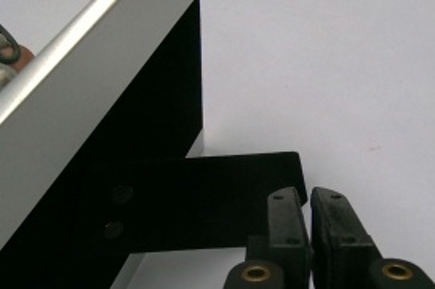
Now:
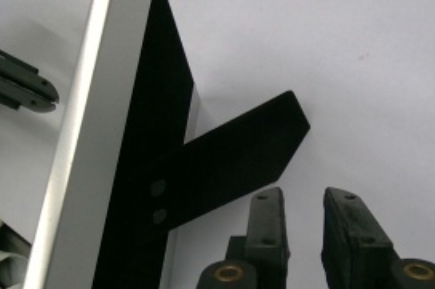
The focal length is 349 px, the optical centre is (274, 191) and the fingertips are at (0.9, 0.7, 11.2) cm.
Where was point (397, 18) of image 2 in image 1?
[413, 122]
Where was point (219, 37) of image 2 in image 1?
[240, 100]
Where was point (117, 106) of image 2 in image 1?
[109, 82]
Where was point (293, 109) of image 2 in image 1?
[294, 168]
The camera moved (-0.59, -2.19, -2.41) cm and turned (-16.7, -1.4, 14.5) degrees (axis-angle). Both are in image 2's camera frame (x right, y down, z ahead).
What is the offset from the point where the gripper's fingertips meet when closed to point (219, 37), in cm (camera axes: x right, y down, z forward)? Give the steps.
Same point in image 1: (240, 100)
Lens distortion: small
Corrected for the turn = (240, 100) rotated by (16.7, 1.4, -14.5) degrees = (207, -7)
Parallax in y = -7 - 37 = -44 px
Pixels from centre = -7 - 191 = -198 px
Depth = (focal length * move down - pixels from centre * move ahead) / parallax = (349 * (-2.19) - (-198) * (-2.41)) / (-44) = (-764.31 - 477.18) / (-44) = -1241.49 / (-44) = 28.2 cm
Right of the camera = (x - centre x) * depth / focal length = (219 - 274) * 28.2 / 349 = -4.4 cm
Down from the camera = (y - centre y) * depth / focal length = (37 - 191) * 28.2 / 349 = -12.4 cm
Offset = (right, down, depth) - fingertips = (-4.4, -12.4, 28.2) - (0.9, 0.7, 11.2) = (-5.3, -13.1, 17.0) cm
Between the fingers? no
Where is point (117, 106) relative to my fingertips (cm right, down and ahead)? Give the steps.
Same point in image 1: (109, 82)
Lens distortion: small
Corrected for the turn = (109, 82) rotated by (16.7, 1.4, -14.5) degrees = (61, 12)
Parallax in y = 12 - 106 = -94 px
Pixels from centre = 12 - 191 = -179 px
Depth = (focal length * move down - pixels from centre * move ahead) / parallax = (349 * (-2.19) - (-179) * (-2.41)) / (-94) = (-764.31 - 431.39) / (-94) = -1195.7 / (-94) = 12.7 cm
Right of the camera = (x - centre x) * depth / focal length = (117 - 274) * 12.7 / 349 = -5.7 cm
Down from the camera = (y - centre y) * depth / focal length = (106 - 191) * 12.7 / 349 = -3.1 cm
Offset = (right, down, depth) - fingertips = (-5.7, -3.1, 12.7) - (0.9, 0.7, 11.2) = (-6.6, -3.8, 1.5) cm
Between the fingers? no
